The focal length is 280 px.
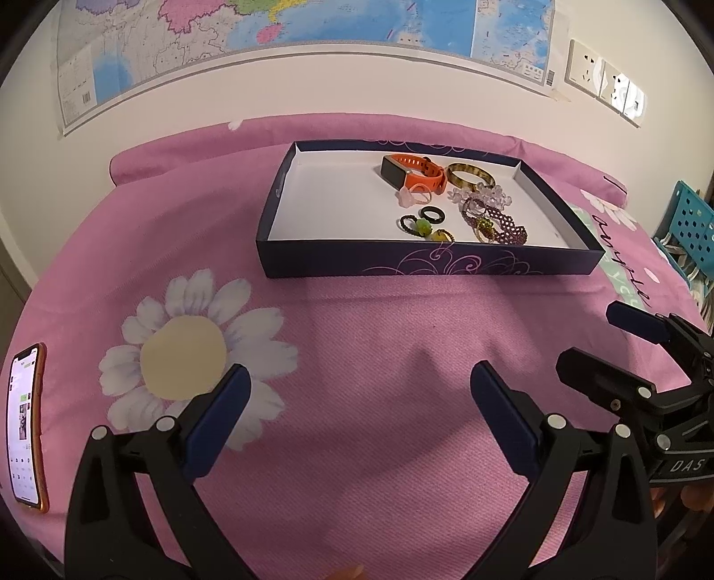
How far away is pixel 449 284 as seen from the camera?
184 mm

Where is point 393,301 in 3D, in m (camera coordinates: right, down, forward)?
(0.021, 0.008, 0.170)

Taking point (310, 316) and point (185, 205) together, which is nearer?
point (310, 316)

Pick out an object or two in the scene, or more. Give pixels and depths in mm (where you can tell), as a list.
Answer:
- dark blue box tray (428,265): 178 mm
- purple beaded bracelet (502,225)
- teal perforated bin (691,222)
- amber bangle (468,175)
- black ring (432,215)
- orange wristband (413,171)

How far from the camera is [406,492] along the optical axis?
0.323 ft

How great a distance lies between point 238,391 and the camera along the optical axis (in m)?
0.096

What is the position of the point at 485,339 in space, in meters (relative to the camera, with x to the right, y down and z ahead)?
(0.078, 0.032, 0.155)

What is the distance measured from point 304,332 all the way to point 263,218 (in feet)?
0.269

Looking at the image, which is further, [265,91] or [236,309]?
[265,91]

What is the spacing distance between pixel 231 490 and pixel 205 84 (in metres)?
0.463

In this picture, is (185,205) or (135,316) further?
(185,205)

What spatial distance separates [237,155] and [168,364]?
0.272 metres

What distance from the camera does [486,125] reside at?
338 millimetres

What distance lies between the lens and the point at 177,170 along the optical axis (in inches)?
11.58

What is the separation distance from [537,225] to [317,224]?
0.227 metres

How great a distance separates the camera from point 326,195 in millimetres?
245

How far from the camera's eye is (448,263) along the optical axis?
178 millimetres

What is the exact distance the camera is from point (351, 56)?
0.883 feet
